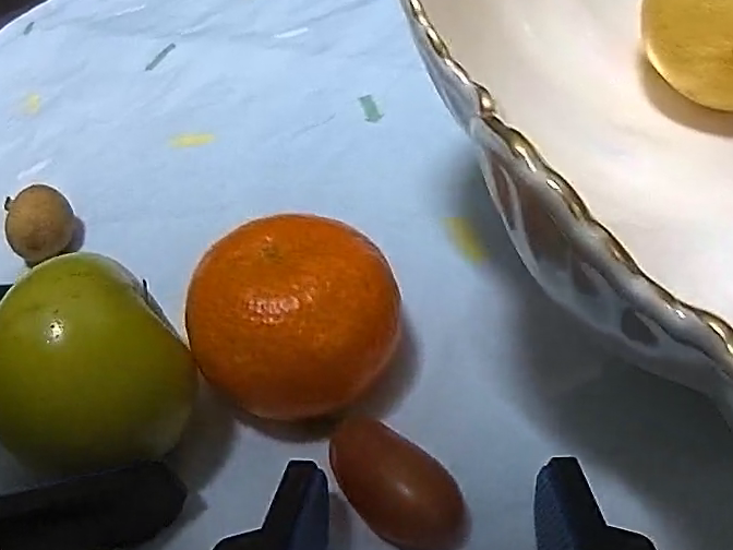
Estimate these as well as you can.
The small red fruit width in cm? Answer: 1.8
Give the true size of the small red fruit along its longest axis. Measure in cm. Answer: 3.2
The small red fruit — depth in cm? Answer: 12.0
